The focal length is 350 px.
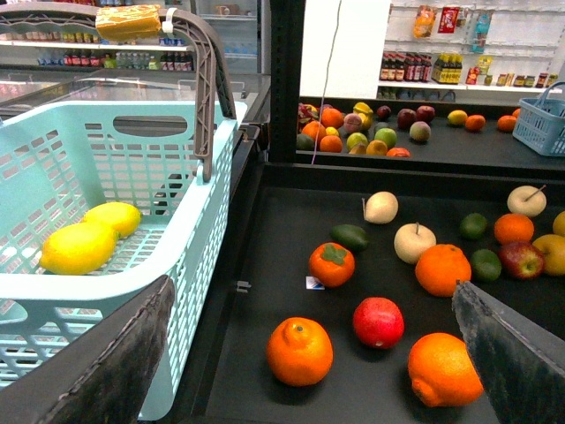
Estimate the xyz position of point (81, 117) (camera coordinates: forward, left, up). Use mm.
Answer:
(497, 285, 140)

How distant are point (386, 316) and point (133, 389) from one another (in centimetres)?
51.6

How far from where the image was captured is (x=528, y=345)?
0.245 ft

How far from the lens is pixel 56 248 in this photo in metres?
0.419

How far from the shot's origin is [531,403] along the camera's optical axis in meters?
0.075

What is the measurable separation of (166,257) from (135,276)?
0.067ft

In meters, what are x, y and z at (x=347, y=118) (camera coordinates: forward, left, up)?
(1.472, -0.274, 0.404)

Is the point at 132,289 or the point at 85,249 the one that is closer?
the point at 132,289

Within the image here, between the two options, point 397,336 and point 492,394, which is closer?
point 492,394

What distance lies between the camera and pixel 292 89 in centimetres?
94.2

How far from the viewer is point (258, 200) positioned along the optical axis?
90.3 cm

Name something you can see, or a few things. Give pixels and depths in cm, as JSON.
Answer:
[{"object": "pale teal basket", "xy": [191, 230], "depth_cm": 21.9}, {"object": "black shelf", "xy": [266, 265], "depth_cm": 73.2}, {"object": "red fruit", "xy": [377, 321], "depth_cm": 53.8}]

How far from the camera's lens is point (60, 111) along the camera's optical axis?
0.484 m

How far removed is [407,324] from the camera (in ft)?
1.987

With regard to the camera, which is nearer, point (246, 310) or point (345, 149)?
point (246, 310)

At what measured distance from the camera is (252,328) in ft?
1.938

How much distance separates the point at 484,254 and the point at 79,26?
2.488ft

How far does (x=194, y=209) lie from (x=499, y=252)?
73.1 cm
